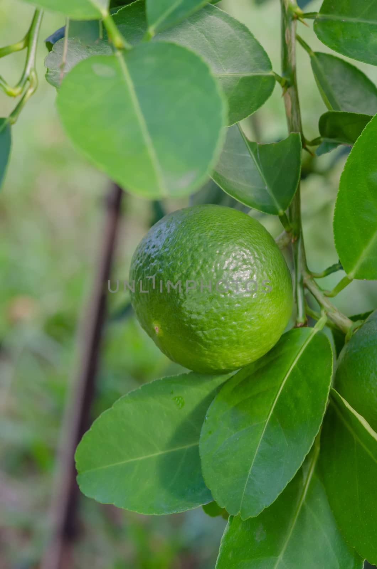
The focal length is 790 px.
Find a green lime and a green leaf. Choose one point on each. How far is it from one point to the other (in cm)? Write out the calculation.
Green lime: pixel (211, 288), depth ≈ 23.4 cm
Green leaf: pixel (266, 423), depth ≈ 22.9 cm
Difference in the image plane ≈ 4.2 cm
Depth difference = 23.4 - 22.9 = 0.5 cm
Straight-line distance = √(difference in the image plane² + depth difference²) = √(4.2² + 0.5²) = 4.2 cm
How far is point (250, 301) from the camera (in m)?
0.236
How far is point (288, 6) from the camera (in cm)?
25.6
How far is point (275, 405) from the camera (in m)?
0.231
